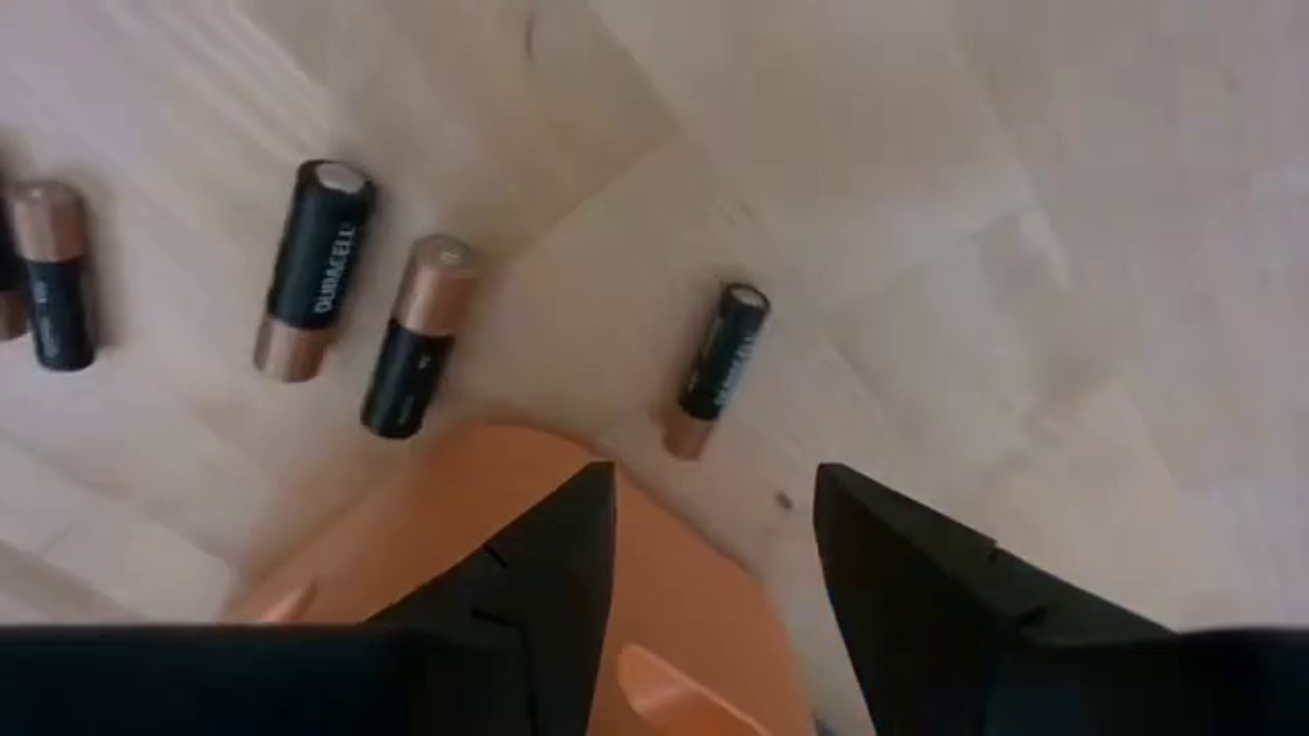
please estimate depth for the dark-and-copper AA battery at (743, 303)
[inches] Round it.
5
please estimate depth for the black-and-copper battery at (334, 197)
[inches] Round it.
5
